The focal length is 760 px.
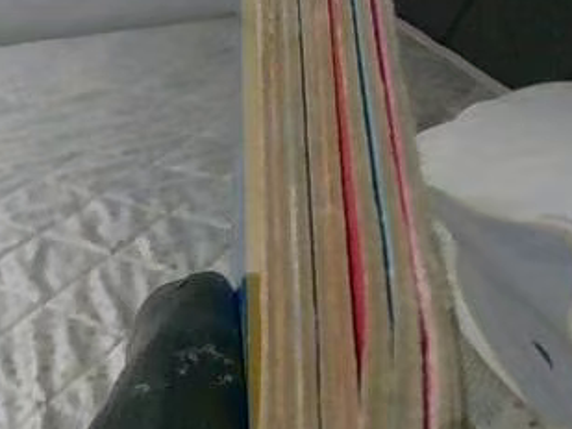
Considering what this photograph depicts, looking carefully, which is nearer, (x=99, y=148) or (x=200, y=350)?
(x=200, y=350)

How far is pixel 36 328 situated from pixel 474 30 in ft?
2.443

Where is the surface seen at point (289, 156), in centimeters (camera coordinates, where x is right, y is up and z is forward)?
(0.0, 0.6, 7.4)

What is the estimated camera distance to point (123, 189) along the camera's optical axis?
0.824 m

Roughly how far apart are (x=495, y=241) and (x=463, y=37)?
62.7cm

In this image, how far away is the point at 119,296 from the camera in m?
0.660

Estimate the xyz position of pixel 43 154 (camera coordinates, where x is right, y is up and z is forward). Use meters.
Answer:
(-0.295, 0.073, 0.901)

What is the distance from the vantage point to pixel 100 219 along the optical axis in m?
0.772

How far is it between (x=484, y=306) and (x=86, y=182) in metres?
0.474

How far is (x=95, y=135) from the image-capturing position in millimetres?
939

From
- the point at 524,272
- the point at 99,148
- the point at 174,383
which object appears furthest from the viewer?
the point at 99,148

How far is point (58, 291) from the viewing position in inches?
26.29

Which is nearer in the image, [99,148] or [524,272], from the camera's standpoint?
[524,272]

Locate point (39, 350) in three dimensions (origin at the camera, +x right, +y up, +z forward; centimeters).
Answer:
(-20.3, -11.2, 59.8)

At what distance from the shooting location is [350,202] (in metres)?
0.071

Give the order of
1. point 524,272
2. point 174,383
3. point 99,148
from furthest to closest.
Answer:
point 99,148, point 524,272, point 174,383

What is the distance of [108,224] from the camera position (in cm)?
76.4

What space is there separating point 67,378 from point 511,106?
17.01 inches

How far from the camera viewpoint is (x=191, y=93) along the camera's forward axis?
3.440ft

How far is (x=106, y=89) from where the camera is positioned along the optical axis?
1.069 metres

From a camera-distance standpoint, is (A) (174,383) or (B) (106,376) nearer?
(A) (174,383)

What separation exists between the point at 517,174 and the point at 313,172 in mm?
535
